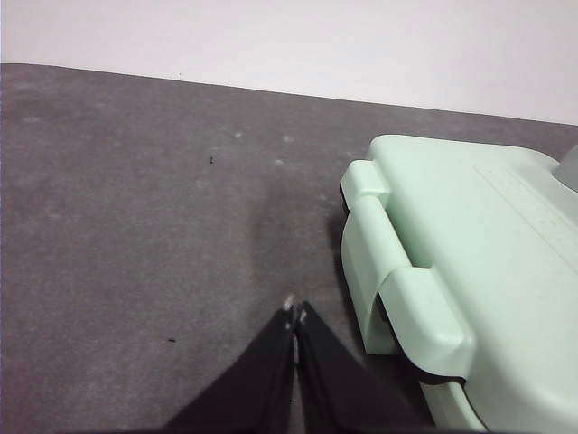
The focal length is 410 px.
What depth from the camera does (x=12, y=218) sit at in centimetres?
32.6

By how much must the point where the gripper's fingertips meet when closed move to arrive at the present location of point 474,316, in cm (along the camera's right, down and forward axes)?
(7.9, 1.5, 6.1)

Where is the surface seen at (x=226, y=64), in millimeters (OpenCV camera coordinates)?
(-112, -246, 663)

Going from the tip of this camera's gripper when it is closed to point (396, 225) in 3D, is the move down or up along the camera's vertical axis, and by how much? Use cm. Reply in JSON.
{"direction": "up", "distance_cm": 2.4}

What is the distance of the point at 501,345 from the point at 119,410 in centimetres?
18.7

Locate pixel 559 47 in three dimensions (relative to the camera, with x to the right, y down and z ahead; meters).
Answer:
(0.443, -0.286, 0.690)

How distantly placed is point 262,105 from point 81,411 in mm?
506

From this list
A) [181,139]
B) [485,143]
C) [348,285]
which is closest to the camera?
[348,285]

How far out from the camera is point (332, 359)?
8.6 cm

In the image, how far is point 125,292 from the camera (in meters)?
0.278

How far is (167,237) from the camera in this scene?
0.333 metres

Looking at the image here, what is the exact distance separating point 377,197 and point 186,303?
149mm

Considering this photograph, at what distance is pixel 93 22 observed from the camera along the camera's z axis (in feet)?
2.004

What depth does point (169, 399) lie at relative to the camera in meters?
0.221

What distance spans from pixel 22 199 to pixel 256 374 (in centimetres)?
35.0

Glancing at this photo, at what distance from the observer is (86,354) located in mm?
236

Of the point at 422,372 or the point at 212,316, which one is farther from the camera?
the point at 212,316

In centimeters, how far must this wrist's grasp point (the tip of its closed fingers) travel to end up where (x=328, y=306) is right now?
17.5

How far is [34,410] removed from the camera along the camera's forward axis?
0.206m

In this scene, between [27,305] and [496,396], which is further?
[27,305]

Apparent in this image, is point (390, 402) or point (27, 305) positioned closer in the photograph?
point (390, 402)

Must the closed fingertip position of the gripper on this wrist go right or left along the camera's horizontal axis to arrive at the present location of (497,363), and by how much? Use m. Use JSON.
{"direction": "right", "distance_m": 0.081}

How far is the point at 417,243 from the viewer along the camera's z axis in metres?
0.235

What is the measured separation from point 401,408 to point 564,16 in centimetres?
80.5

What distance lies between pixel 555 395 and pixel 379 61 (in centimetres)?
62.1

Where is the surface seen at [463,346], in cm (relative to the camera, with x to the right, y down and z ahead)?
(7.3, 5.6, 17.9)

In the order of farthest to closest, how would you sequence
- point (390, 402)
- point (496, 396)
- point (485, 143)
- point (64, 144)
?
point (485, 143) → point (64, 144) → point (496, 396) → point (390, 402)
